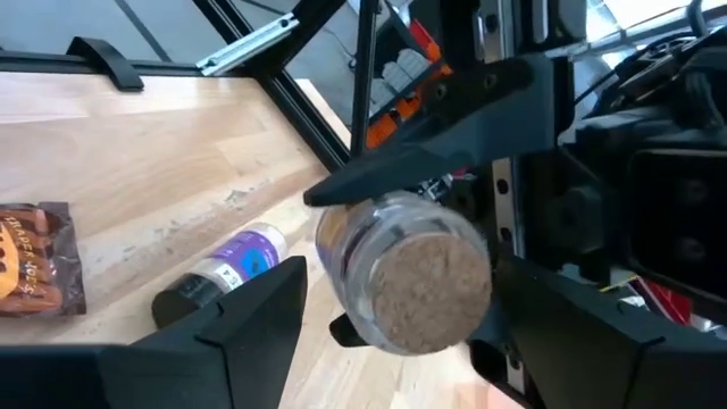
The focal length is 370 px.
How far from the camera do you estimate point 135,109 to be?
0.337 metres

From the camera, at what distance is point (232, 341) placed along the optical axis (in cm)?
6.1

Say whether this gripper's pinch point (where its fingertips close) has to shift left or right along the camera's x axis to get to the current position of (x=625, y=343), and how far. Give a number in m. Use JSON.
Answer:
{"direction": "right", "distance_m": 0.032}

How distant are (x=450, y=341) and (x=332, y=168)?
0.482m

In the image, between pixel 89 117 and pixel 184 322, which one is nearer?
pixel 184 322

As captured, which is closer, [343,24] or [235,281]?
[235,281]

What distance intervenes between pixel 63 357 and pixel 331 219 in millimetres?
89

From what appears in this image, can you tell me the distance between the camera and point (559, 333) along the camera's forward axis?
0.077 m

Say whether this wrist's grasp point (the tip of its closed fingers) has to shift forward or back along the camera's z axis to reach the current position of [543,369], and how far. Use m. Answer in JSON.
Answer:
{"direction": "back", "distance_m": 0.026}

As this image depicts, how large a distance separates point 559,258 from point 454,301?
0.216ft

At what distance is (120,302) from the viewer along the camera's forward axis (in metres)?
0.234

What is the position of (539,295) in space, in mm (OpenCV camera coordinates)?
(40, 21, 84)

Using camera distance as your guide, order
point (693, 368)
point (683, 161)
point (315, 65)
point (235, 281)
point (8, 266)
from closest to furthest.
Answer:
point (693, 368), point (683, 161), point (8, 266), point (235, 281), point (315, 65)

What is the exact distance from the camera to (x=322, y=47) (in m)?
3.668

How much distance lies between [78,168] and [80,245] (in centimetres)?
6.5

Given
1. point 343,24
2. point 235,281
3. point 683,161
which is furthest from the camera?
point 343,24

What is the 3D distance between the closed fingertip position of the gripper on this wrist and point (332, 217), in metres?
0.029

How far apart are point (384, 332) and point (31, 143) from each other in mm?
290

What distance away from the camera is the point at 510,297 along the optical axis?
3.84 inches

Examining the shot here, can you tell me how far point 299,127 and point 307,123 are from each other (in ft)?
0.046

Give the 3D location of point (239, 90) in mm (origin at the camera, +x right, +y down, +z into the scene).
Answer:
(-173, -160, 503)

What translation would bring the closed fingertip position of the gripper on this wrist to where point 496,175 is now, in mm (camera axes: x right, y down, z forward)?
(41, -31, 35)

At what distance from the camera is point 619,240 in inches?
5.10

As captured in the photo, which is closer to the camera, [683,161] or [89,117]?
[683,161]

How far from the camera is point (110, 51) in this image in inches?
13.55

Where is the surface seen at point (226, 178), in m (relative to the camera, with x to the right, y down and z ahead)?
(-0.144, -0.028, 0.380)

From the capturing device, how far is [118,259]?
248mm
